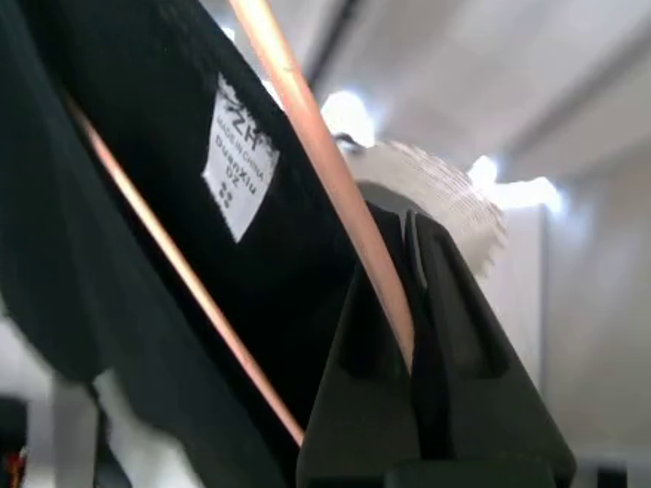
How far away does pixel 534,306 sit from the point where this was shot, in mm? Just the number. 1300
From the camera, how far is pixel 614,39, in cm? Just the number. 95.7
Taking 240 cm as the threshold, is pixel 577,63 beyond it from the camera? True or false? False.
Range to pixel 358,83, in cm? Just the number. 125.7
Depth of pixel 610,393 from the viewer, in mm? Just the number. 1050
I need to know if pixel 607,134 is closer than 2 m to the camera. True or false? True.
